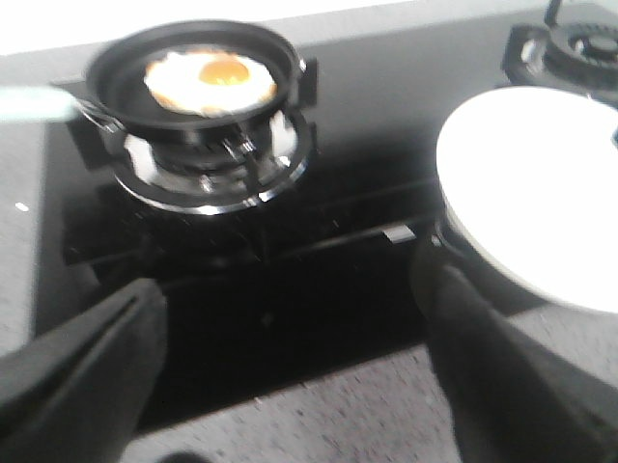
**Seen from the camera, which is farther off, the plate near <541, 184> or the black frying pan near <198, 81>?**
black frying pan

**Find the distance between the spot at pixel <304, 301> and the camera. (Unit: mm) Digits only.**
317

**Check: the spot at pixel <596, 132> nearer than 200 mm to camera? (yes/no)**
no

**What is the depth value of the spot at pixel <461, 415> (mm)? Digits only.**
94

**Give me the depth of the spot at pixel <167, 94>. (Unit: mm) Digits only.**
372

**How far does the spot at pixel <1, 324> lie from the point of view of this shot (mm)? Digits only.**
312

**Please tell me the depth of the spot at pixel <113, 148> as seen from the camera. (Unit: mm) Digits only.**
398

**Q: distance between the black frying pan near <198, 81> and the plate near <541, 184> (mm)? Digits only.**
269

